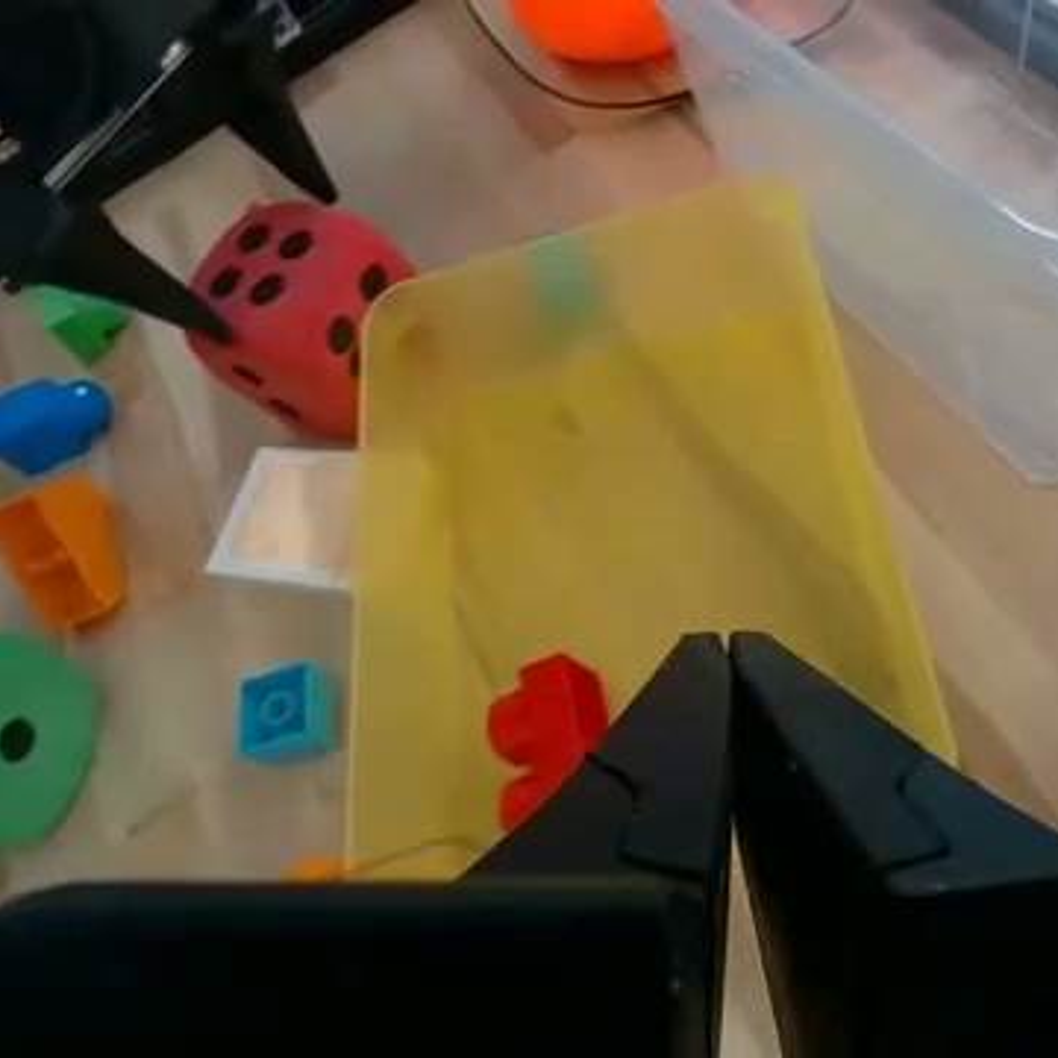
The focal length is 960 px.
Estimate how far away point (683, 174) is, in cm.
49.6
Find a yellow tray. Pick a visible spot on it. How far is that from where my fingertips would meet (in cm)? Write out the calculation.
Where the fingertips would meet: pixel (745, 692), depth ≈ 10.9 cm
Yellow tray: pixel (618, 483), depth ≈ 41.8 cm
Ahead = object depth − fingertip depth = 41.8 − 10.9 = 30.9 cm
Right of the fingertips ≈ -2.5 cm
Down from the fingertips ≈ -3.8 cm
Distance = √(ahead² + right² + down²) = √(30.9² + (-2.5)² + (-3.8)²) = 31.2 cm
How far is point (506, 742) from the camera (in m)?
0.349
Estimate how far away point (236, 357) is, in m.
0.411
